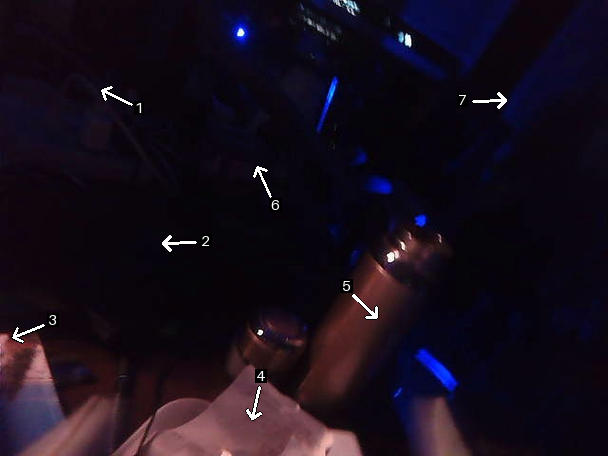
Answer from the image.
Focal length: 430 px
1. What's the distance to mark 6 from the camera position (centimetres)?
72.7 cm
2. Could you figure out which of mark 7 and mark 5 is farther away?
mark 7
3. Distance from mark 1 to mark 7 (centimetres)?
218.9 cm
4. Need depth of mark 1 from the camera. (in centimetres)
60.3 cm
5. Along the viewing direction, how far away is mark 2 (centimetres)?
53.1 cm
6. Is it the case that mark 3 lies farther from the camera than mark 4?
yep
